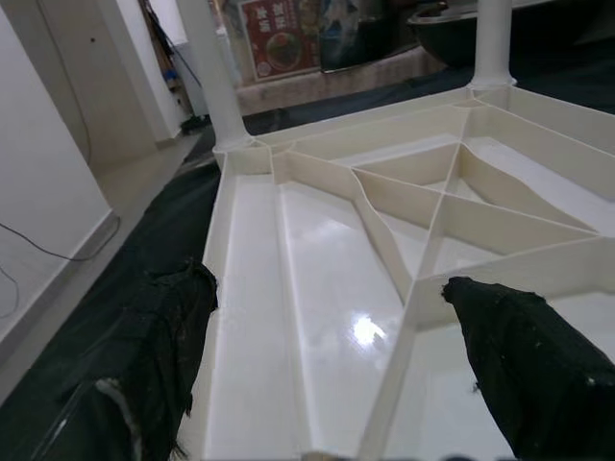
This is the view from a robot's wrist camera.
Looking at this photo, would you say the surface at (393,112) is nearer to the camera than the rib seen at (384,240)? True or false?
false
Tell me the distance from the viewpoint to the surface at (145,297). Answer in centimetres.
7.6 centimetres
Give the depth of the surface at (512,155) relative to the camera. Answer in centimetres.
31.7 centimetres
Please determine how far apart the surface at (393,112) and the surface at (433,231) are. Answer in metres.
0.221 metres
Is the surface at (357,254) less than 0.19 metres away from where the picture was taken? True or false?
false
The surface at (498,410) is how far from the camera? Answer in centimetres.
8.1 centimetres
